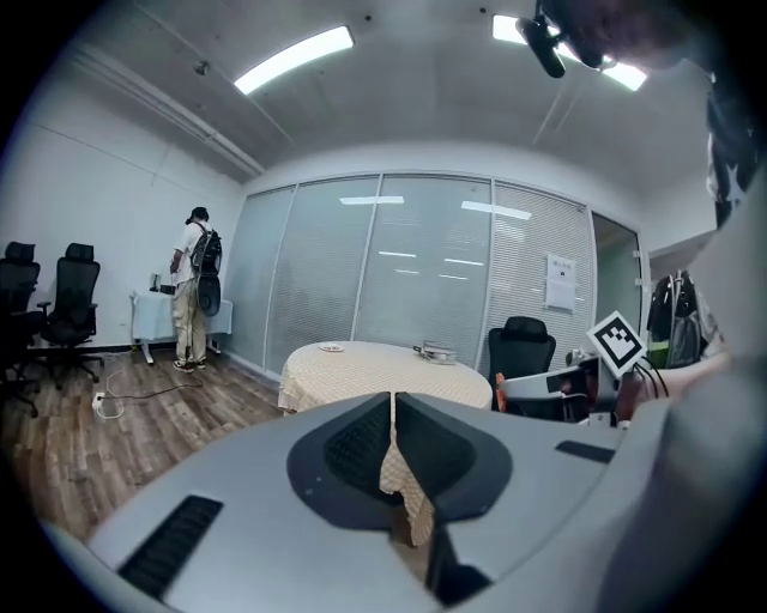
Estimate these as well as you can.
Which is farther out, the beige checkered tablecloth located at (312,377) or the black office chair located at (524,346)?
the black office chair
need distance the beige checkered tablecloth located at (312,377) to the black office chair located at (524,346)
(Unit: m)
1.409 metres
